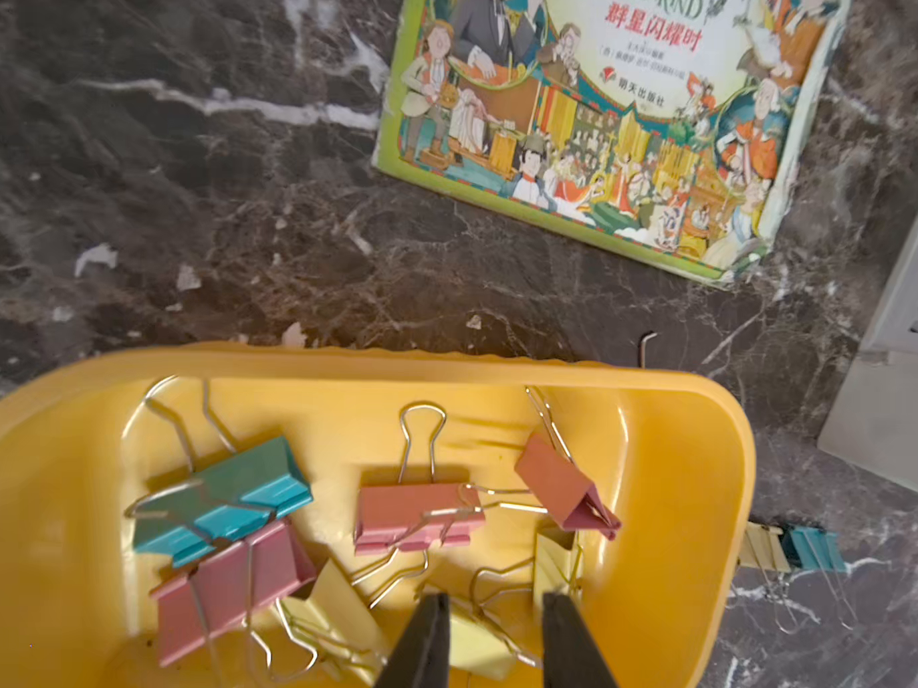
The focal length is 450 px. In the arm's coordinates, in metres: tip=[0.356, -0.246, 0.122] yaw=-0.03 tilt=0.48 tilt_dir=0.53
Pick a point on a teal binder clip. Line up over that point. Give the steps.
Teal binder clip: at (245, 491)
Spot straight below the gripper: (397, 440)
Error right in the picture ≈ -0.054 m
Error up in the picture ≈ -0.003 m
Picture right, in the arm's axes = (cos(yaw), sin(yaw)) = (cos(-0.03), sin(-0.03)) = (1.000, -0.030)
Picture up, in the arm's axes = (-sin(yaw), cos(yaw)) = (0.030, 1.000)
Move = error right × picture right + error up × picture up = -0.054 × (1.000, -0.030) + (-0.003) × (0.030, 1.000) = (-0.054, -0.001) m
New position = tip + move = (0.356, -0.246) + (-0.054, -0.001) = (0.302, -0.247) m
Length of the move = √((-0.054)² + (-0.001)²) = 0.054 m
Already lined up (within 0.02 m)? 0.054 ≥ 0.02, so no
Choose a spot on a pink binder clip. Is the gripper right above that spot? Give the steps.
Pink binder clip: at (410, 517)
Spot straight below the gripper: (397, 440)
Error right in the picture ≈ 0.002 m
Error up in the picture ≈ -0.025 m
Picture right, in the arm's axes = (cos(yaw), sin(yaw)) = (cos(-0.03), sin(-0.03)) = (1.000, -0.030)
Picture up, in the arm's axes = (-sin(yaw), cos(yaw)) = (0.030, 1.000)
Move = error right × picture right + error up × picture up = 0.002 × (1.000, -0.030) + (-0.025) × (0.030, 1.000) = (0.001, -0.025) m
New position = tip + move = (0.356, -0.246) + (0.001, -0.025) = (0.357, -0.271) m
Length of the move = √(0.001² + (-0.025)²) = 0.025 m
Lined up (within 0.02 m)? 0.025 ≥ 0.02, so no
